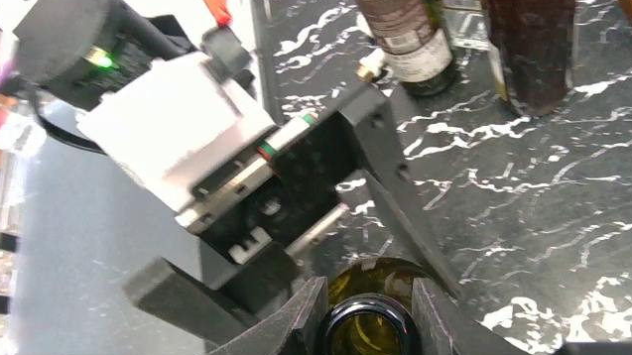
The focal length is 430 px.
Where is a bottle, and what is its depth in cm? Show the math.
Location: (401, 9)
Opposite edges: (379, 44), (442, 26)
Apparent size = sqrt((442 - 379)^2 + (44 - 26)^2) = 66 px
Real size: about 6.4 cm
Depth = focal length * real size / apparent size = 430 * 6.4 / 66 = 41.7 cm
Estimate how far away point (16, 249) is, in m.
0.728
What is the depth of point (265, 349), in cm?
8.2
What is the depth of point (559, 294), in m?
0.386
